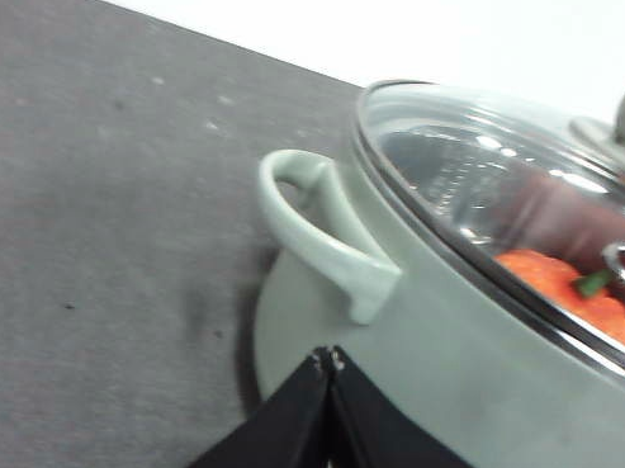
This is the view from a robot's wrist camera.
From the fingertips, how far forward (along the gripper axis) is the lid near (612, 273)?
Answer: 14.1 centimetres
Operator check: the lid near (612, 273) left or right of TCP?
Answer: right
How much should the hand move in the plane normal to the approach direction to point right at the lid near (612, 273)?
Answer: 13.6 centimetres right / 3.6 centimetres down
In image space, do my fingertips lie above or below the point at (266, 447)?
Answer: above
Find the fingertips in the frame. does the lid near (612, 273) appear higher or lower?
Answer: higher
